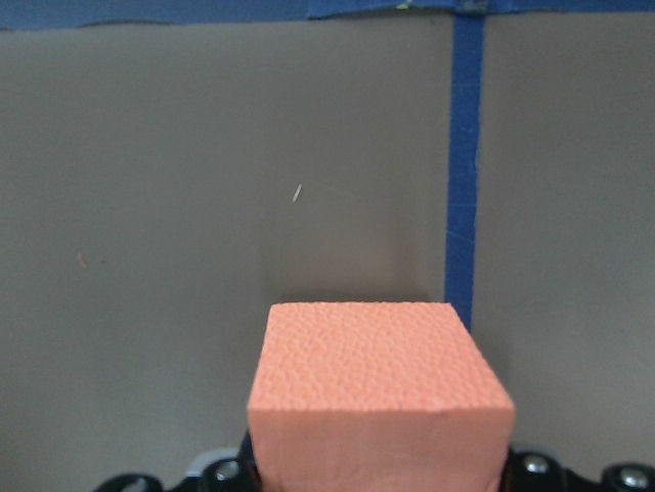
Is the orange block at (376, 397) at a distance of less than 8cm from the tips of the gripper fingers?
yes
